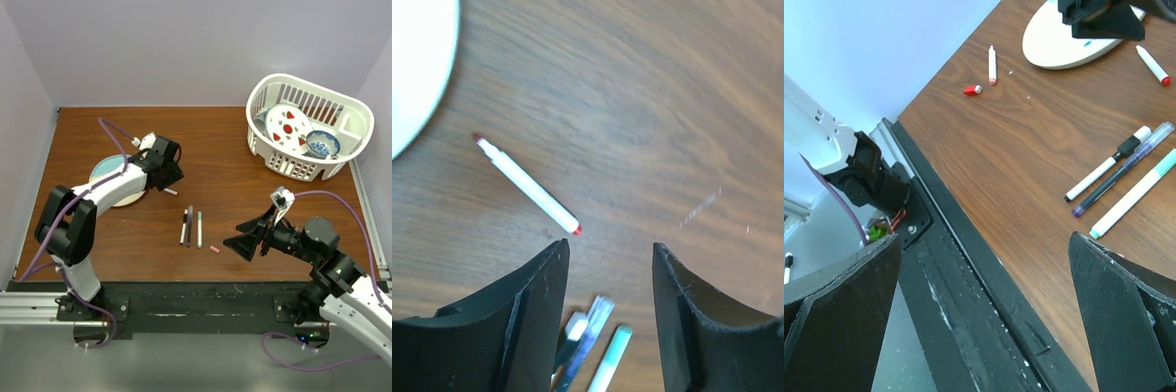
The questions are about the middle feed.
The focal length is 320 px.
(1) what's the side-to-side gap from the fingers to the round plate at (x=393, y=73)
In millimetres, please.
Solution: 103 mm to the left
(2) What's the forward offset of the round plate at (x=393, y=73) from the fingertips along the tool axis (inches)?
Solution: roughly 2.6 in
